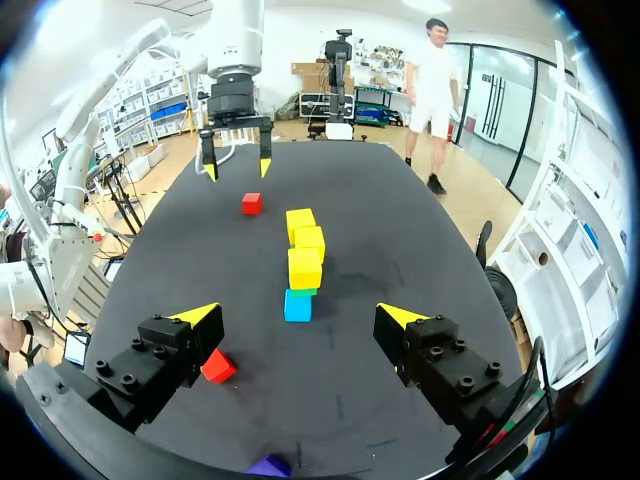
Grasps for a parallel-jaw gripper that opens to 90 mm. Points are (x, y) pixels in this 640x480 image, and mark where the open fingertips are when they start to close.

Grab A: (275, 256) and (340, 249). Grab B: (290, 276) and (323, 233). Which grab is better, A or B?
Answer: A

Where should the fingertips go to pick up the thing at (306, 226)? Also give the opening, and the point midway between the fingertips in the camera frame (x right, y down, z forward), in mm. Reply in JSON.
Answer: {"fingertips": [[286, 256], [330, 253]], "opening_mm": 50, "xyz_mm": [3, 26, 242]}

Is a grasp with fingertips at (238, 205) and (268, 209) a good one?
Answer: Yes

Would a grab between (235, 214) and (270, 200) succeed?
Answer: Yes

